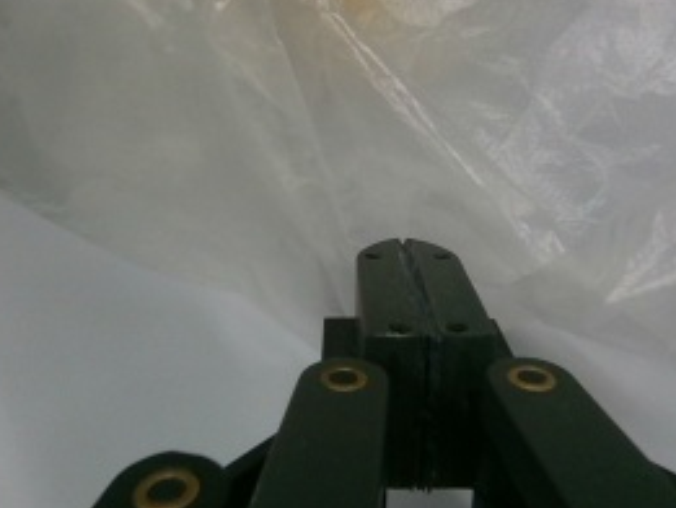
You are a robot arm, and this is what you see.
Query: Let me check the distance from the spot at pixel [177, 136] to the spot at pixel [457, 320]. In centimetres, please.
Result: That's roughly 11.9 cm.
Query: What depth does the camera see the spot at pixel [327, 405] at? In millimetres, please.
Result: Somewhere near 67 mm.
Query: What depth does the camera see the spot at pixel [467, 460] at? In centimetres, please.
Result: 7.9 cm, roughly.
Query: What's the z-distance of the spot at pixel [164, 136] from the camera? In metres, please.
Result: The depth is 0.171 m.
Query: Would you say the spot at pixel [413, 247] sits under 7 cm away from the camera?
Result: No
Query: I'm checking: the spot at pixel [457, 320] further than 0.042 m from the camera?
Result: Yes
